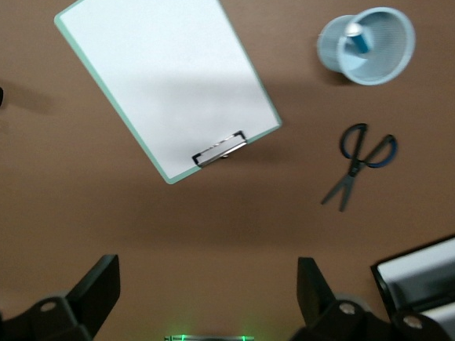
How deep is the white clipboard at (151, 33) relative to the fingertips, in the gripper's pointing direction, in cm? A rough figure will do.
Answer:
approx. 31 cm
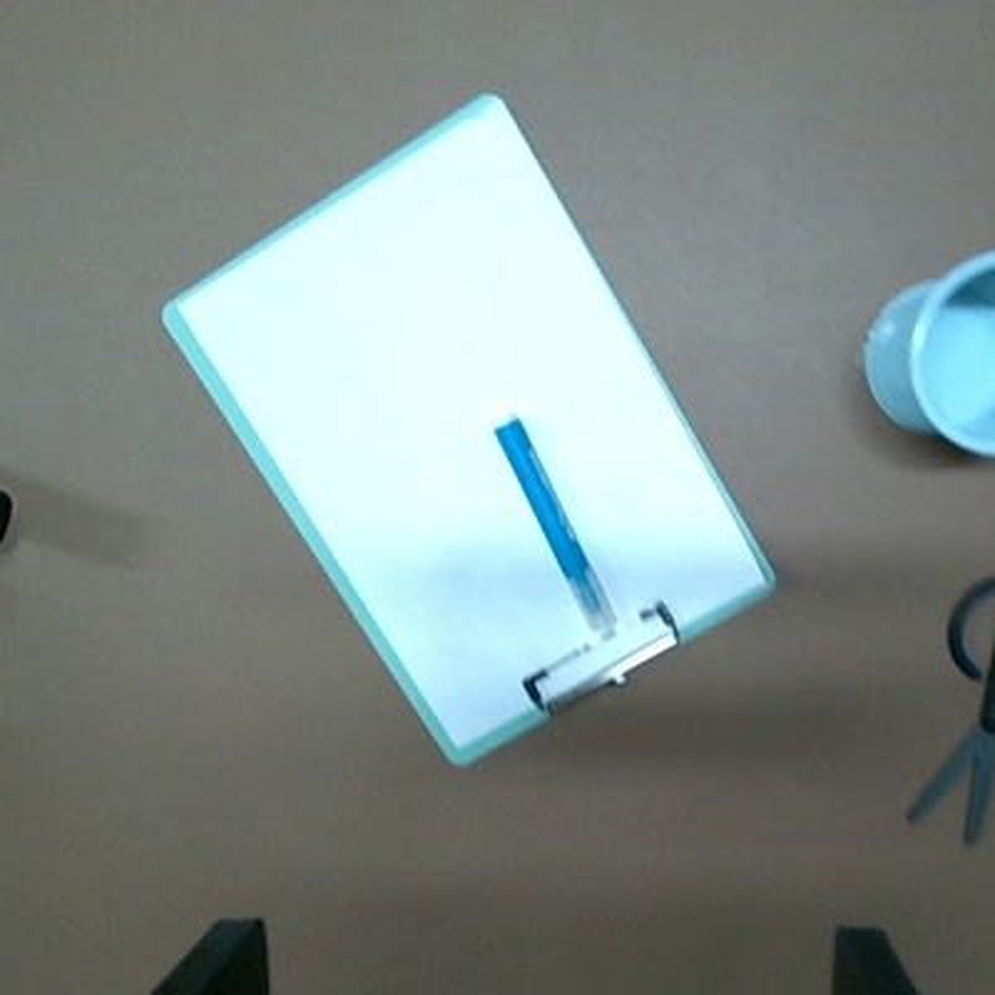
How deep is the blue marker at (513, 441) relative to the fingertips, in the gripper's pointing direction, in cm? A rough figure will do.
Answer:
approx. 38 cm
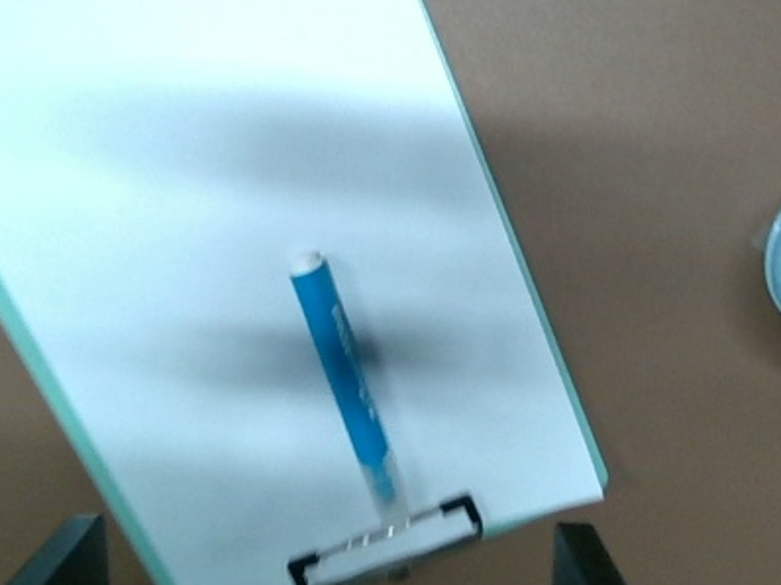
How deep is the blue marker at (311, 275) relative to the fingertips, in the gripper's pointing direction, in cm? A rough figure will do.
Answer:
approx. 16 cm
